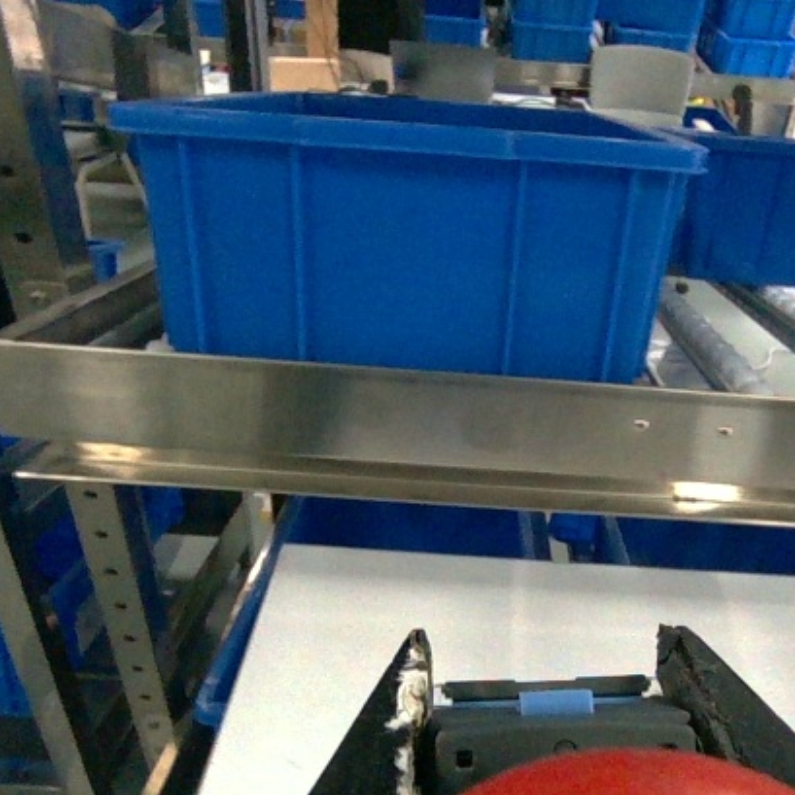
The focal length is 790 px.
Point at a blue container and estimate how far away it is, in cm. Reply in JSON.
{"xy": [409, 224], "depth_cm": 47.2}
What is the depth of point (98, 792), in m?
0.961
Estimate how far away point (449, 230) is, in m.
0.474
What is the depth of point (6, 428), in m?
0.526
